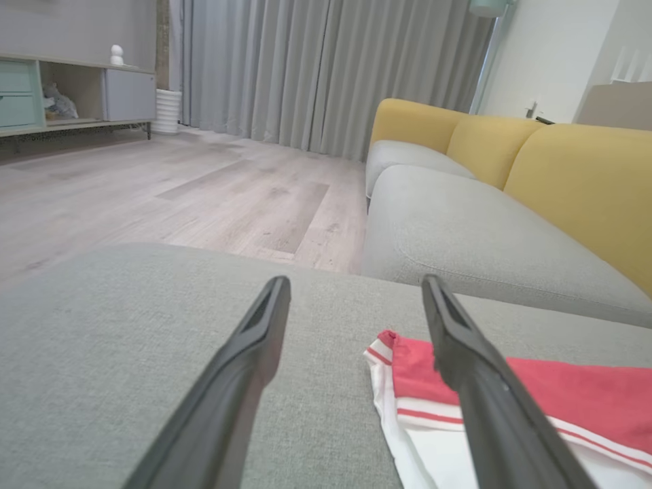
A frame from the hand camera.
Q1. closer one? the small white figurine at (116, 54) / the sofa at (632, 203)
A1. sofa

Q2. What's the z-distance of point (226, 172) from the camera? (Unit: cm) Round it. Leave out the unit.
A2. 219

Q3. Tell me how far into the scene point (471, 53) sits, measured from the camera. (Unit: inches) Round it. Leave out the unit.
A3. 123

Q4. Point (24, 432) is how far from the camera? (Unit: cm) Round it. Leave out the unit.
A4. 18

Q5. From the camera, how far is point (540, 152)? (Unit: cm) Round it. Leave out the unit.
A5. 126

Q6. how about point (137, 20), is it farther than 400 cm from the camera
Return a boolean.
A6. False

